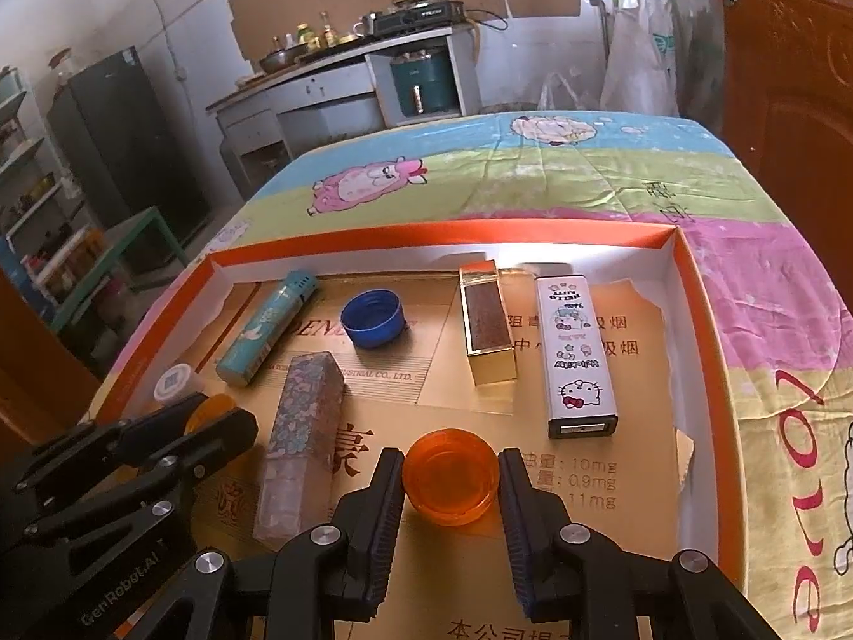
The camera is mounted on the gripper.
[request] Which side of the blue cap at x=374, y=317 is the shallow orange-rimmed cardboard tray at x=607, y=251 on in the image, left or right?
[reply] right
[request] width of the gold rectangular box at x=487, y=328 more than 2 in?
[reply] no
